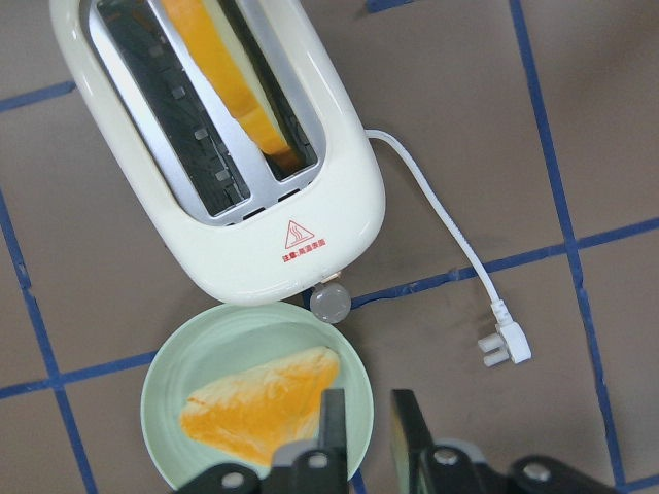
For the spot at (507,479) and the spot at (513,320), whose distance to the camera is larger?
The spot at (513,320) sits farther back.
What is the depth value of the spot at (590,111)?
Somewhere near 41.6 cm.
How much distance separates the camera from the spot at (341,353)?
Its depth is about 41.9 cm.
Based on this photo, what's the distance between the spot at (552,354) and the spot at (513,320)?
roughly 5.1 cm
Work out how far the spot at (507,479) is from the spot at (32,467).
About 47.6 cm.
